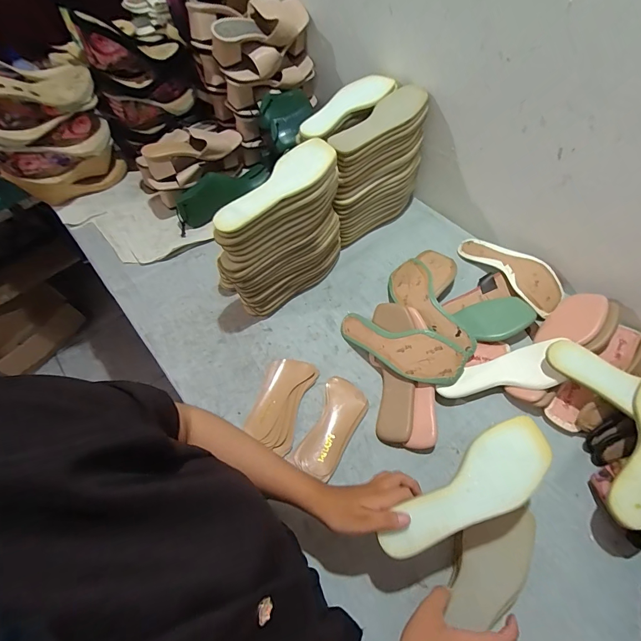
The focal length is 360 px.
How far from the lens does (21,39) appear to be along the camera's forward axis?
34.66 inches

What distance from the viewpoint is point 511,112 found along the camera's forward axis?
0.61 metres

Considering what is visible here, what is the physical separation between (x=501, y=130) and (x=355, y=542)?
71.3 cm

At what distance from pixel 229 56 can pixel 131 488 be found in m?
0.89

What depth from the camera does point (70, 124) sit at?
0.78 metres

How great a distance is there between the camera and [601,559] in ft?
1.62

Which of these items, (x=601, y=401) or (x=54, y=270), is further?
(x=54, y=270)

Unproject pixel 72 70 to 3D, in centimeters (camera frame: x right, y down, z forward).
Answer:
(-52.5, -52.8, 77.0)

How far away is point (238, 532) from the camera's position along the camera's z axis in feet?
0.86

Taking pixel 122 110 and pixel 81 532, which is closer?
pixel 81 532

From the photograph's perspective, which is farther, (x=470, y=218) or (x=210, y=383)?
(x=470, y=218)

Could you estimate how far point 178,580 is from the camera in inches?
8.39

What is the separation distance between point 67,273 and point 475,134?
61.66 inches

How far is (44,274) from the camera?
1.50 m

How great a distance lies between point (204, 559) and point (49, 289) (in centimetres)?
161.1

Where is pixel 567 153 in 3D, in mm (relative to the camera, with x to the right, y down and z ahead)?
(391, -265, 577)

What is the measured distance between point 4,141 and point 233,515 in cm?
84.5

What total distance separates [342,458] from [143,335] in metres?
0.44

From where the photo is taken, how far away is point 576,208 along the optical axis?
2.034 feet

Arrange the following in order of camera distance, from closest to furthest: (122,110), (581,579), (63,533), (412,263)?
(63,533) → (581,579) → (412,263) → (122,110)

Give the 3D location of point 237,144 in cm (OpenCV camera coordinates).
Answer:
(-20.4, -43.4, 89.7)

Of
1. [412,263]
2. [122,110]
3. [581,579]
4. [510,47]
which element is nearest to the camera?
[581,579]

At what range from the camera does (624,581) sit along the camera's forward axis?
0.48 m
